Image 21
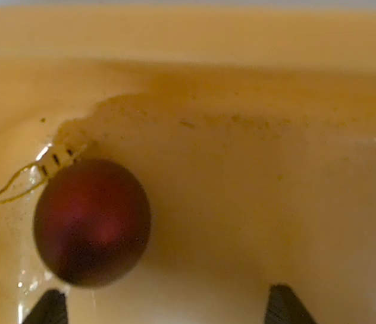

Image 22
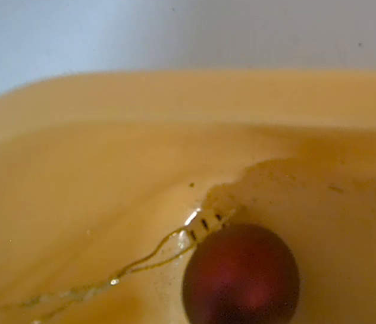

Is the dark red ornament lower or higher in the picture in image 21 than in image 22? Higher.
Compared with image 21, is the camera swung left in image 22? Yes.
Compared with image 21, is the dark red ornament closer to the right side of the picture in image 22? Yes.
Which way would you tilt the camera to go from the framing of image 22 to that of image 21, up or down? Down.
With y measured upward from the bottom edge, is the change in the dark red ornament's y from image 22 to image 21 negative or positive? Positive.
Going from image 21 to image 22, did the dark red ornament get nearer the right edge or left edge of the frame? Right edge.
